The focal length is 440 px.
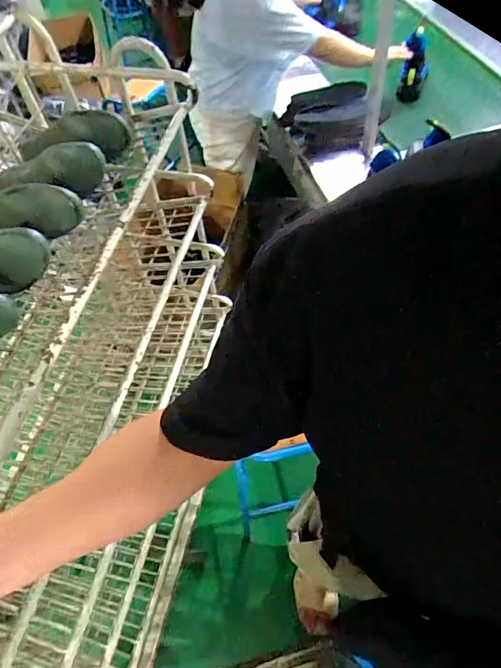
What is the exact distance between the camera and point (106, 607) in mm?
1023

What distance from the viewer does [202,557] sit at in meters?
1.39

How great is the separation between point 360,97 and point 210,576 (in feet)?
4.95

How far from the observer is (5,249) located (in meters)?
0.57

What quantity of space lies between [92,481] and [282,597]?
117.9cm

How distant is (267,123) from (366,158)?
0.42 meters

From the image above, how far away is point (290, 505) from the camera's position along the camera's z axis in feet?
4.25

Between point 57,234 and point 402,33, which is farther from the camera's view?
point 402,33

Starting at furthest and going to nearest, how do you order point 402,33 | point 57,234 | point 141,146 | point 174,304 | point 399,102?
point 399,102
point 402,33
point 174,304
point 141,146
point 57,234

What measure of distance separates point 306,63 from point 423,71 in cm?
38.7

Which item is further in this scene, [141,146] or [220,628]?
[220,628]

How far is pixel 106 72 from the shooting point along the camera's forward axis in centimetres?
77.3

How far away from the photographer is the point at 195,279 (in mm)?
1164

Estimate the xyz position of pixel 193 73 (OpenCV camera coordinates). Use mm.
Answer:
(-173, -786, 1342)

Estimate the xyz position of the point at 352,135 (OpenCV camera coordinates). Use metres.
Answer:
(0.300, -0.582, 1.306)

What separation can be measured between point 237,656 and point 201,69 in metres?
1.73

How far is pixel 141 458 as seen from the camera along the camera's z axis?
1.400ft

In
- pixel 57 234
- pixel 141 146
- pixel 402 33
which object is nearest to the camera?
pixel 57 234

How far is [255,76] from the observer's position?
4.467ft

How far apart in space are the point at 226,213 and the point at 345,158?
2.144ft

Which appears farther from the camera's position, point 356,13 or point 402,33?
point 356,13

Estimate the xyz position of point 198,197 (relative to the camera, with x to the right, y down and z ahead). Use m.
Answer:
(-0.115, -0.299, 0.973)

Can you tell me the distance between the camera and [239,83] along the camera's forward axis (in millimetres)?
1393
